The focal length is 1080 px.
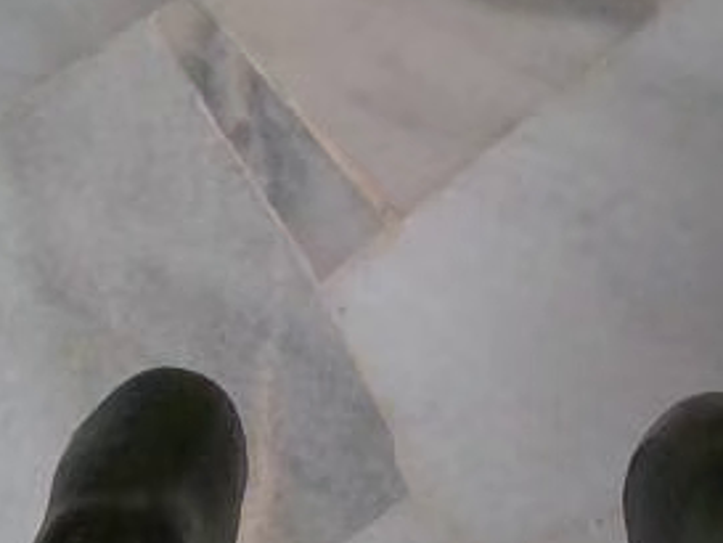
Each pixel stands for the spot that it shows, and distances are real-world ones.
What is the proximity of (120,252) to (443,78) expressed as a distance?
221 mm

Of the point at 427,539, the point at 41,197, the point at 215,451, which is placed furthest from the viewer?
the point at 41,197

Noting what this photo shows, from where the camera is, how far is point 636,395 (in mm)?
608

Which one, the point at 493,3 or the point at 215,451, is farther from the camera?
the point at 493,3

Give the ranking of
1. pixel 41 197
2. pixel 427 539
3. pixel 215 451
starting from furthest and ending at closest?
1. pixel 41 197
2. pixel 427 539
3. pixel 215 451

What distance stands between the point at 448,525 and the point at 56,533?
1.713 ft

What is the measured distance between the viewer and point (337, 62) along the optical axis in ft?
2.21

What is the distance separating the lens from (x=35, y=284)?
61.7cm

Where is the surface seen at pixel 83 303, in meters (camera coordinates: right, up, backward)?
(-0.158, -0.019, -0.614)

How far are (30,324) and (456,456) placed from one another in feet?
0.82

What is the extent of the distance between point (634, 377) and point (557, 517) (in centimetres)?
9.4

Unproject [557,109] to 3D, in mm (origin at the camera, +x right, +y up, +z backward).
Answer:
(118, 96, -670)

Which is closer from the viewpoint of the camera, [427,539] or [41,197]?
[427,539]

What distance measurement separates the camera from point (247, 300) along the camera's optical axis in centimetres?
61.7

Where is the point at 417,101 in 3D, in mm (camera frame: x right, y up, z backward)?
(33, 100, -666)

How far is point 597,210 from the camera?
0.65 meters

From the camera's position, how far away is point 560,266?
63.4 cm

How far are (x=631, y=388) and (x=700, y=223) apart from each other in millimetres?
113

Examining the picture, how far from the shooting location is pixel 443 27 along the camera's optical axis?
68.5cm

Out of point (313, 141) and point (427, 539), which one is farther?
point (313, 141)

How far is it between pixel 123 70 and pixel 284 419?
23.7 cm

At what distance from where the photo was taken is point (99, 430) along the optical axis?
0.301 feet

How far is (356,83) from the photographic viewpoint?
2.192 feet
